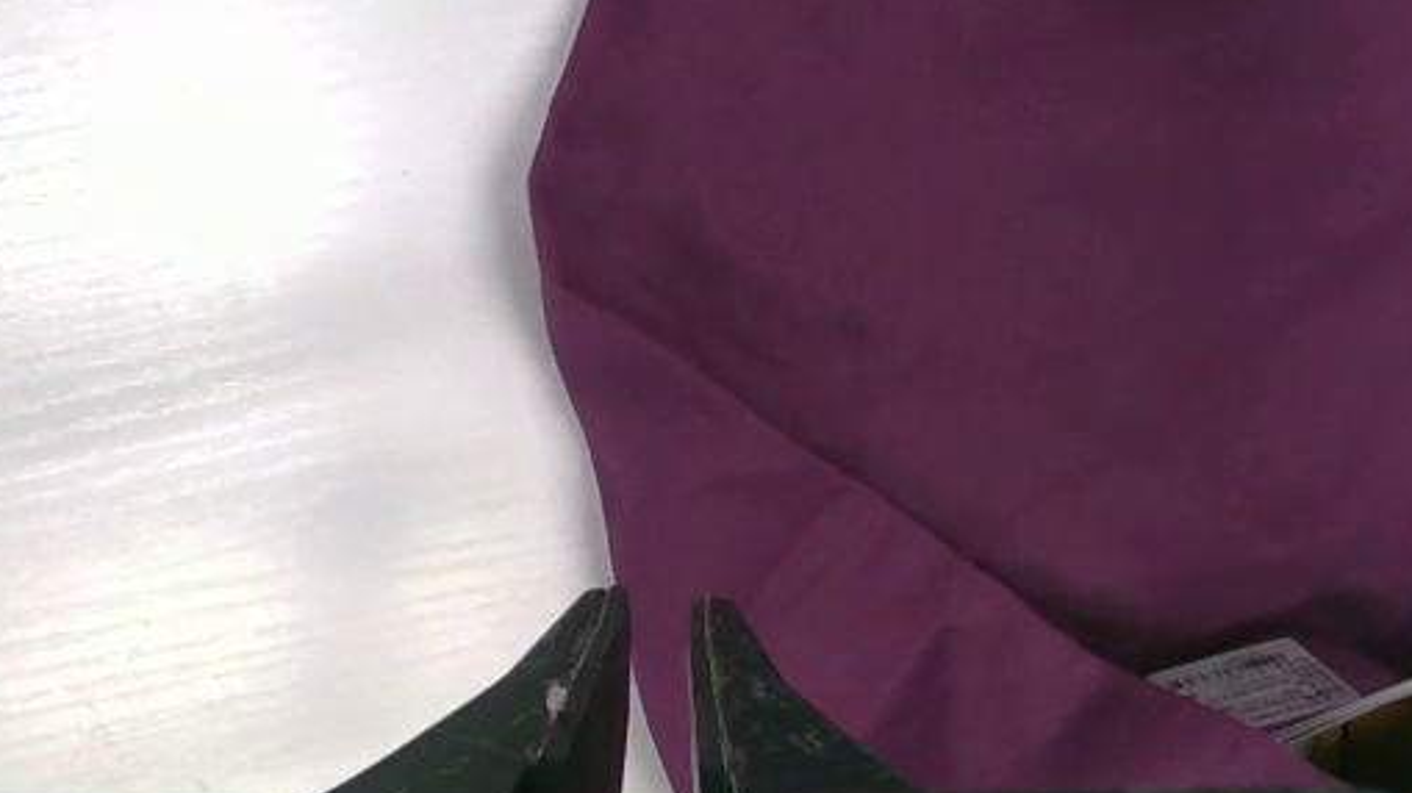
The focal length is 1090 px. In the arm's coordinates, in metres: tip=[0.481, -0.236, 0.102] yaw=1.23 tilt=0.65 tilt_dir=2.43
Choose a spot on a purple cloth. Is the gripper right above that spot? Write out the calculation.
Purple cloth: at (1058, 206)
Going straight down, the gripper lands at: (569, 464)
Error right in the picture ~ 0.107 m
Error up in the picture ~ 0.049 m
Picture right, in the arm's axes = (cos(yaw), sin(yaw)) = (cos(1.23), sin(1.23)) = (0.334, 0.942)
Picture up, in the arm's axes = (-sin(yaw), cos(yaw)) = (-0.942, 0.334)
Move = error right * picture right + error up * picture up = 0.107 * (0.334, 0.942) + 0.049 * (-0.942, 0.334) = (-0.010, 0.117) m
New position = tip + move = (0.481, -0.236) + (-0.010, 0.117) = (0.471, -0.119) m
Distance to move = sqrt((-0.010)**2 + 0.117**2) = 0.117 m
Lined up (within 0.02 m)? 0.117 >= 0.02, so no
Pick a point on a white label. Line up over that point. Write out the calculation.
White label: at (1266, 686)
Going straight down, the gripper lands at: (569, 464)
Error right in the picture ~ 0.171 m
Error up in the picture ~ -0.068 m
Picture right, in the arm's axes = (cos(yaw), sin(yaw)) = (cos(1.23), sin(1.23)) = (0.334, 0.942)
Picture up, in the arm's axes = (-sin(yaw), cos(yaw)) = (-0.942, 0.334)
Move = error right * picture right + error up * picture up = 0.171 * (0.334, 0.942) + (-0.068) * (-0.942, 0.334) = (0.121, 0.138) m
New position = tip + move = (0.481, -0.236) + (0.121, 0.138) = (0.602, -0.098) m
Distance to move = sqrt(0.121**2 + 0.138**2) = 0.184 m
Lined up before moving (within 0.02 m)? 0.184 >= 0.02, so no
